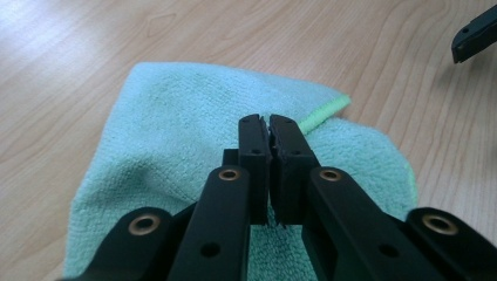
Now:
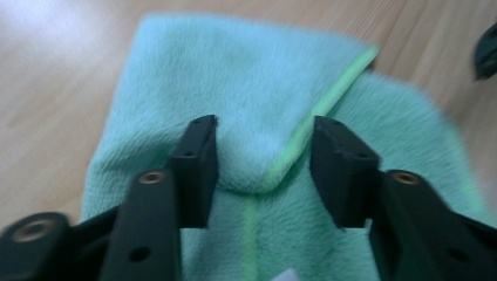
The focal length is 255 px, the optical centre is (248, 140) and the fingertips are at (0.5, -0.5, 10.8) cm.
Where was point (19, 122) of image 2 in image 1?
[4, 161]
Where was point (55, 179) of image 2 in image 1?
[39, 220]
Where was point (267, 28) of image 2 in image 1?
[247, 72]
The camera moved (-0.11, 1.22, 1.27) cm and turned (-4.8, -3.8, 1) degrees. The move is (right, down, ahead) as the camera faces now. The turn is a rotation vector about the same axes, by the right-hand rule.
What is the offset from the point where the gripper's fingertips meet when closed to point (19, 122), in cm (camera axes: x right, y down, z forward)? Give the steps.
Match in image 1: (4, 161)
Lens distortion: small
With the camera's turn undone = (4, 161) rotated by (4.8, 3.8, -1) degrees = (36, 143)
Shift in y = 143 - 122 = 21 px
Pixels from centre = 143 - 140 = 3 px
Depth = (focal length * move down - pixels from centre * move ahead) / shift = (255 * 1.22 - 3 * 1.27) / 21 = (311.1 - 3.81) / 21 = 307.29 / 21 = 14.6 cm
Right of the camera ≈ -13.3 cm
Down from the camera ≈ -1.1 cm
From the fingertips = (right, down, depth) - fingertips = (-13.3, -1.1, 14.6) - (0.5, -0.5, 10.8) = (-13.8, -0.6, 3.8) cm
If I closed now, would that point be between the fingertips? no
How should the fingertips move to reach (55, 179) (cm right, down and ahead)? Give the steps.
Match in image 1: (39, 220)
Lens distortion: small
With the camera's turn undone = (39, 220) rotated by (4.8, 3.8, -1) degrees = (71, 197)
Shift in y = 197 - 179 = 18 px
Pixels from centre = 197 - 140 = 57 px
Depth = (focal length * move down - pixels from centre * move ahead) / shift = (255 * 1.22 - 57 * 1.27) / 18 = (311.1 - 72.39) / 18 = 238.71 / 18 = 13.3 cm
Right of the camera = (x - centre x) * depth / focal length = (55 - 248) * 13.3 / 255 = -10.1 cm
Down from the camera = (y - centre y) * depth / focal length = (179 - 140) * 13.3 / 255 = 2.0 cm
From the fingertips = (right, down, depth) - fingertips = (-10.1, 2.0, 13.3) - (0.5, -0.5, 10.8) = (-10.6, 2.5, 2.5) cm
If I closed now, would that point be between the fingertips? no
